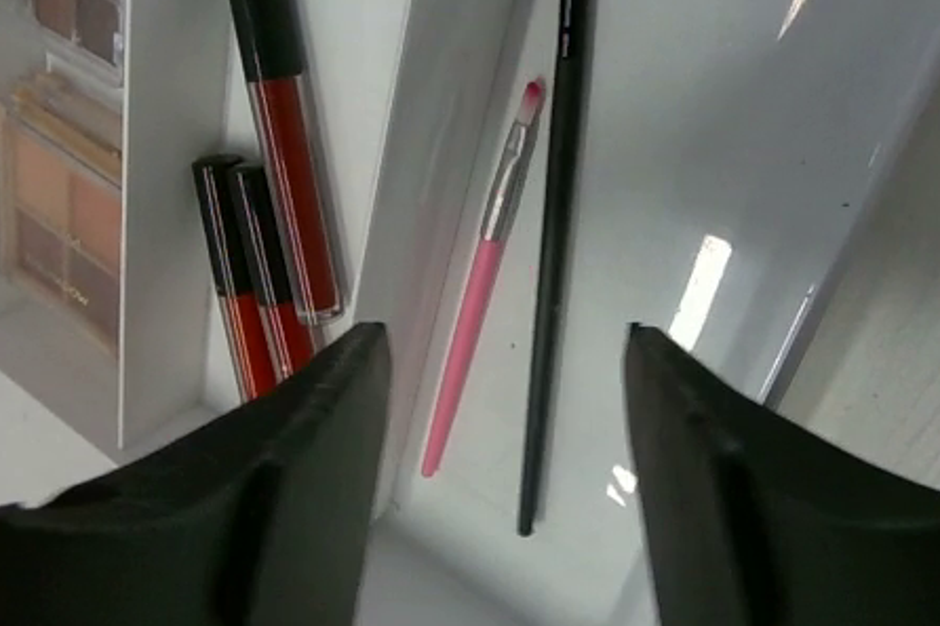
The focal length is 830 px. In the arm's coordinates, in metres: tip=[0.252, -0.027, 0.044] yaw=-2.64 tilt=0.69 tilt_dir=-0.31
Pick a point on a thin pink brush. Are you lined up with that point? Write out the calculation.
Thin pink brush: pixel (500, 209)
Going straight down, the gripper lands at: (601, 262)
Offset right in the image ≈ -0.024 m
Offset up in the image ≈ 0.008 m
Image right, in the arm's axes = (cos(yaw), sin(yaw)) = (cos(-2.64), sin(-2.64)) = (-0.877, -0.481)
Image up, in the arm's axes = (-sin(yaw), cos(yaw)) = (0.481, -0.877)
Move = offset right × image right + offset up × image up = -0.024 × (-0.877, -0.481) + 0.008 × (0.481, -0.877) = (0.025, 0.005) m
New position = tip + move = (0.252, -0.027) + (0.025, 0.005) = (0.277, -0.022) m
Length of the move = √(0.025² + 0.005²) = 0.025 m
Lined up (within 0.02 m)? 0.025 ≥ 0.02, so no
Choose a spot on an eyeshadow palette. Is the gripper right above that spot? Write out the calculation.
Eyeshadow palette: pixel (60, 169)
Going straight down, the gripper lands at: (601, 262)
Offset right in the image ≈ -0.164 m
Offset up in the image ≈ 0.002 m
Image right, in the arm's axes = (cos(yaw), sin(yaw)) = (cos(-2.64), sin(-2.64)) = (-0.877, -0.481)
Image up, in the arm's axes = (-sin(yaw), cos(yaw)) = (0.481, -0.877)
Move = offset right × image right + offset up × image up = -0.164 × (-0.877, -0.481) + 0.002 × (0.481, -0.877) = (0.145, 0.077) m
New position = tip + move = (0.252, -0.027) + (0.145, 0.077) = (0.397, 0.050) m
Length of the move = √(0.145² + 0.077²) = 0.164 m
Lined up (within 0.02 m)? 0.164 ≥ 0.02, so no
